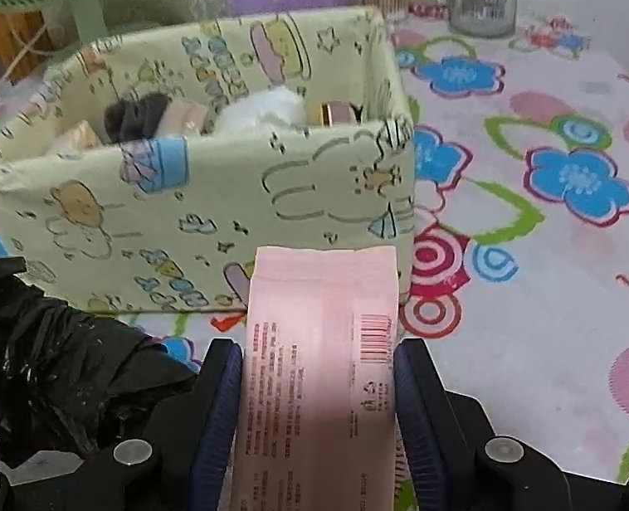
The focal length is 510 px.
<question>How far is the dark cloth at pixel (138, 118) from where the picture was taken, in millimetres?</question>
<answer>294</answer>
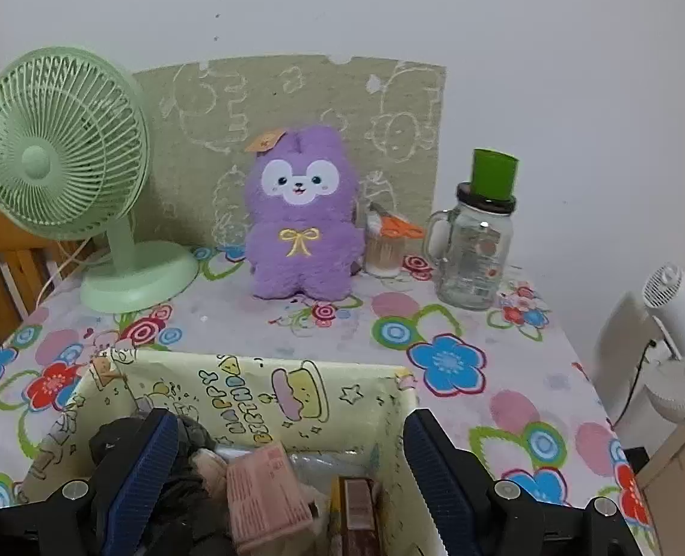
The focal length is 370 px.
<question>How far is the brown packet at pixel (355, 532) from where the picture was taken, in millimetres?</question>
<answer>154</answer>
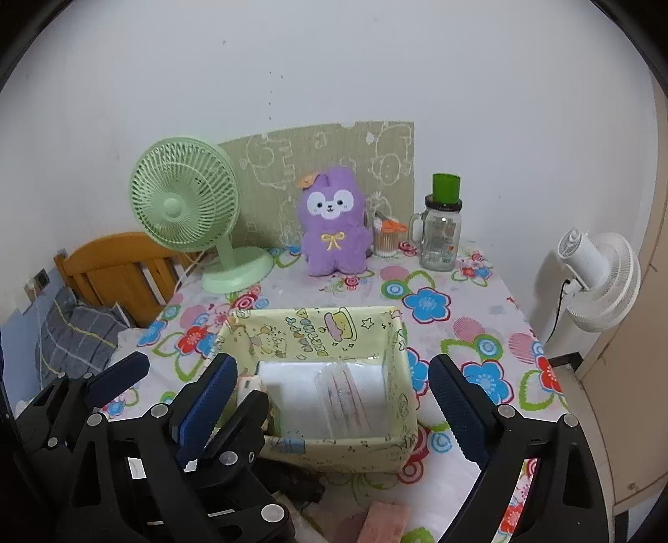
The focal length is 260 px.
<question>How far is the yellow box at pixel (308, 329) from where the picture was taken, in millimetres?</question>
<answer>293</answer>
